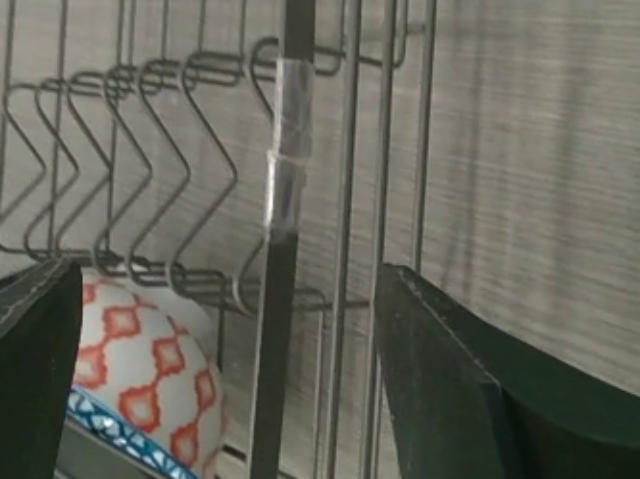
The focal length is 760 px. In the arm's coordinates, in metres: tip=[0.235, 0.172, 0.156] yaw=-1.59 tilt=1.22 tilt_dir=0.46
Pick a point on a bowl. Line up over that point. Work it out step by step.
Bowl: at (148, 387)
Spot straight below the gripper: (570, 274)
Gap right in the picture ~ -0.098 m
Gap up in the picture ~ -0.039 m
Picture right, in the arm's axes = (cos(yaw), sin(yaw)) = (cos(-1.59), sin(-1.59)) = (-0.019, -1.000)
Picture up, in the arm's axes = (-sin(yaw), cos(yaw)) = (1.000, -0.019)
Move = gap right * picture right + gap up * picture up = -0.098 * (-0.019, -1.000) + (-0.039) * (1.000, -0.019) = (-0.037, 0.099) m
Goal = tip + move = (0.235, 0.172) + (-0.037, 0.099) = (0.198, 0.271) m
Distance to move = sqrt((-0.037)**2 + 0.099**2) = 0.106 m
Already lined up (within 0.02 m)? 0.106 >= 0.02, so no
